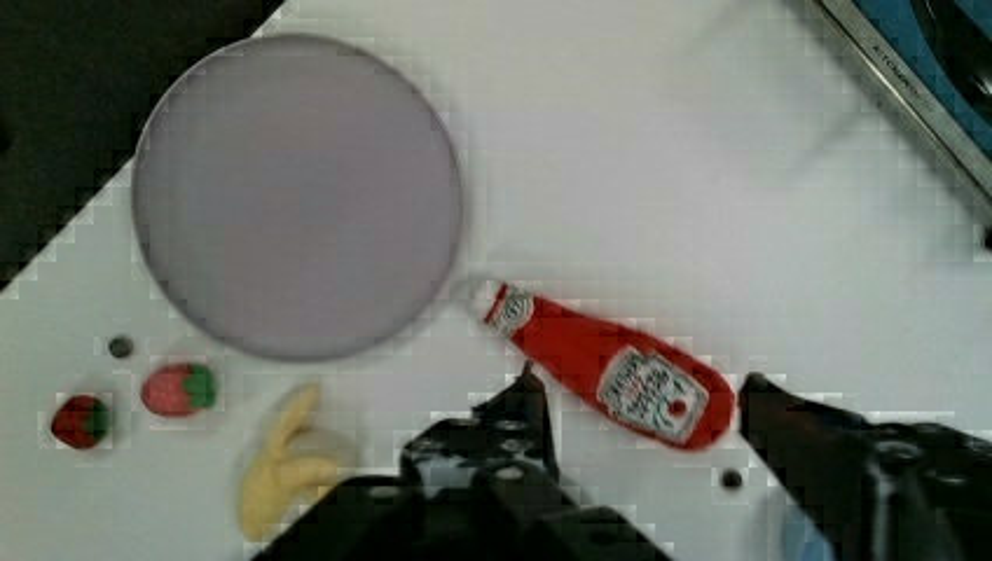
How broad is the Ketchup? 5.8 cm
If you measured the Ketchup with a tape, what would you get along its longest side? 20.9 cm
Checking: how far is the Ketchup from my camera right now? 51.9 cm
